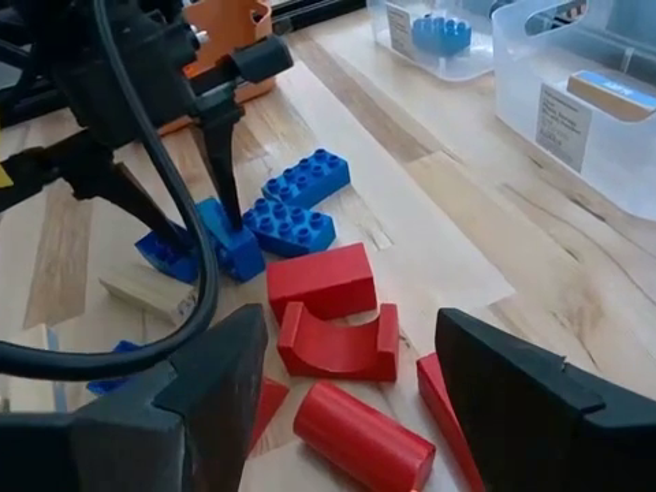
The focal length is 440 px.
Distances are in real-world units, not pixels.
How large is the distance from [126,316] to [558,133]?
0.325m

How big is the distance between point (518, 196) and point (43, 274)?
0.368 meters

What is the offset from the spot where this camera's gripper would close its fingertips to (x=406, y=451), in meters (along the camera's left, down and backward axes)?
(-0.024, 0.064, -0.073)

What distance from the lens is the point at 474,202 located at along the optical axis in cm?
32.0

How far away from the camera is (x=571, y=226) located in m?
0.288

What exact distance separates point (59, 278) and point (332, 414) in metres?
0.261

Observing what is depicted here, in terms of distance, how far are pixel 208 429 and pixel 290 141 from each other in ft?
1.247

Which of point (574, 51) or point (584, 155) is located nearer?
point (584, 155)

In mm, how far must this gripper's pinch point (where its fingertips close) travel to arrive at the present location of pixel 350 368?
133

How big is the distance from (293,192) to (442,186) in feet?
0.367

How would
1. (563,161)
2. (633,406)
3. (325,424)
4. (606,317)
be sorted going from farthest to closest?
(563,161) > (606,317) > (325,424) > (633,406)

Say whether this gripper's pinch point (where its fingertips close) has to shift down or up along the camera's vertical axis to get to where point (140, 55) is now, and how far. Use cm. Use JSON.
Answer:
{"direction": "up", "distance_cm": 10.2}

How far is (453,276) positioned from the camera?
0.276 meters

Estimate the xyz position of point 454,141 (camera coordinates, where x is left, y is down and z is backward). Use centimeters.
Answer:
(-10.5, -8.7, -37.7)

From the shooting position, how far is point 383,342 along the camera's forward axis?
21.9cm

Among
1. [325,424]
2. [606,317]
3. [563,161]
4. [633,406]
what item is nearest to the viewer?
[633,406]

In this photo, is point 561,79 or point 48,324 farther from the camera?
point 561,79

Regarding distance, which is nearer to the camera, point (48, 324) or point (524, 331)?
point (524, 331)

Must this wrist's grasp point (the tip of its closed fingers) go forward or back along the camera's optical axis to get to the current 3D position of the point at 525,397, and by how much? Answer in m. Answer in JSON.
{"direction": "back", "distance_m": 0.037}

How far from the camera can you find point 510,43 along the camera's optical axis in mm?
358

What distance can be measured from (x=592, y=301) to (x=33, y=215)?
1.511ft

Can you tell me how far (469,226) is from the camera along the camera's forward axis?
1.000 feet

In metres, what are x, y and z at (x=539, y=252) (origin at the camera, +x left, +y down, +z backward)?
(-0.130, 0.004, -0.279)

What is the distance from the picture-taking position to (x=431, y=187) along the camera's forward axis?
340 mm

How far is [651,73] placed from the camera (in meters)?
0.375

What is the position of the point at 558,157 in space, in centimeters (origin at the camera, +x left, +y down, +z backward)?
(-16.7, -6.4, -32.8)

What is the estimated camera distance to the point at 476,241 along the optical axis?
11.59 inches
